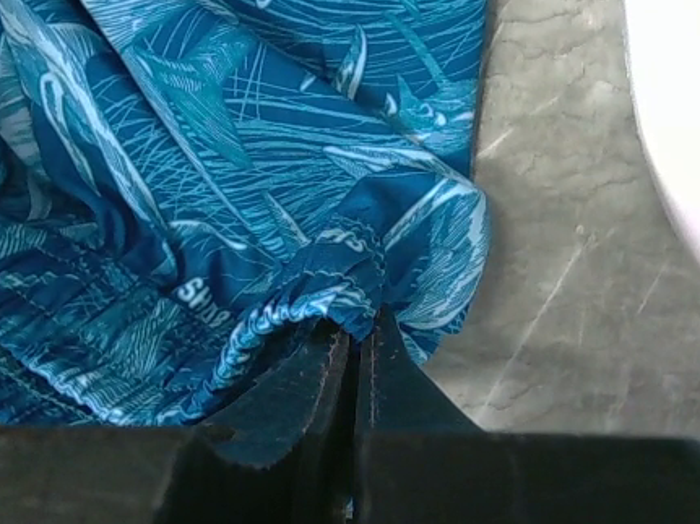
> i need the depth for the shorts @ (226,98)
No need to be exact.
162 millimetres
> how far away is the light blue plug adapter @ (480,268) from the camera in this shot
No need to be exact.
Not in the image
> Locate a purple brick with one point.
Purple brick not visible
